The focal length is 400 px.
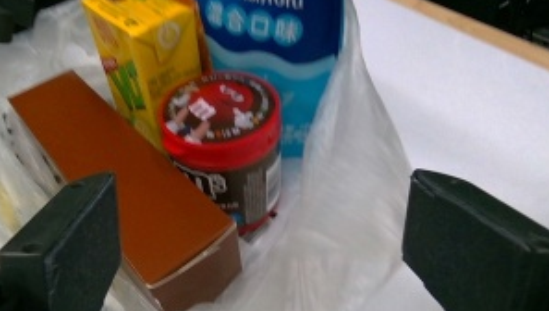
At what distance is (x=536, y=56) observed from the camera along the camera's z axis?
1.305 feet

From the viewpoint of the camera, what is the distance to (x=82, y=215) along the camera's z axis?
69mm

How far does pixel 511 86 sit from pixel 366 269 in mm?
218

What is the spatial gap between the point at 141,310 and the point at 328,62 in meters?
0.158

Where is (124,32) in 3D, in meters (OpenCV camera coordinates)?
(-0.078, -0.064, 0.203)

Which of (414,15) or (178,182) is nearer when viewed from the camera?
(178,182)

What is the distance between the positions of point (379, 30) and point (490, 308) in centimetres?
37.1

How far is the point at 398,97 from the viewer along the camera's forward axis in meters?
0.336

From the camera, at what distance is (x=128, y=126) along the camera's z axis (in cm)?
22.6

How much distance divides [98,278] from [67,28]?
277 millimetres

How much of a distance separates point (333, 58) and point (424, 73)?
0.566 ft

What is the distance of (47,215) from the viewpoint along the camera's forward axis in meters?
0.068

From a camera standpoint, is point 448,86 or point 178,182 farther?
point 448,86

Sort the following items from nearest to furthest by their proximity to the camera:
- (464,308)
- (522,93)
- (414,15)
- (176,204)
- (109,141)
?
(464,308) → (176,204) → (109,141) → (522,93) → (414,15)

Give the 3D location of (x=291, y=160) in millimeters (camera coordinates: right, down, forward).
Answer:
(10, 3, 276)

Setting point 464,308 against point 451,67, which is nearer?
point 464,308

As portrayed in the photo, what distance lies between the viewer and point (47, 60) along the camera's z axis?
292 millimetres

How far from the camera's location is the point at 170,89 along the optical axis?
233 millimetres

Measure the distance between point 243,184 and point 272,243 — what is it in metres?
0.044

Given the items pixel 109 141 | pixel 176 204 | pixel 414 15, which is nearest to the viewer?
pixel 176 204

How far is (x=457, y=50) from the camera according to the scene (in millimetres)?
384

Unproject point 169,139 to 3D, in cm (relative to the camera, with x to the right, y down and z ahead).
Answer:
(-5.3, -0.8, 19.5)

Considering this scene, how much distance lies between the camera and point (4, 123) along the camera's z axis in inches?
9.89
